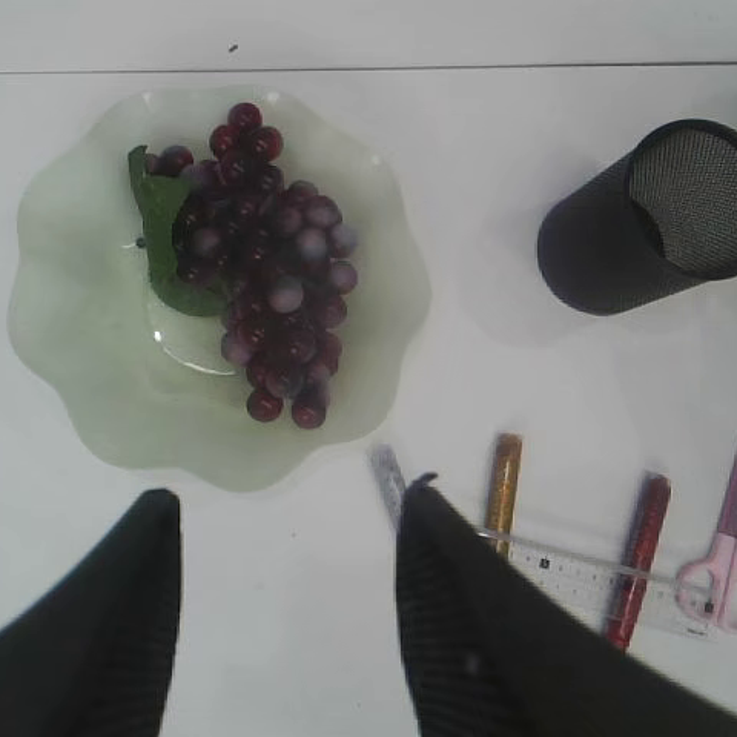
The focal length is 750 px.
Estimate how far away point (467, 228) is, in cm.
46.8
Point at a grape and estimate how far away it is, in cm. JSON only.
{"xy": [343, 277], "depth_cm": 39.2}
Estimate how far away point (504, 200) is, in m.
0.473
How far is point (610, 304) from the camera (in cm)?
44.3
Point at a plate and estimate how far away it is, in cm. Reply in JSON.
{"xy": [142, 380], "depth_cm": 42.7}
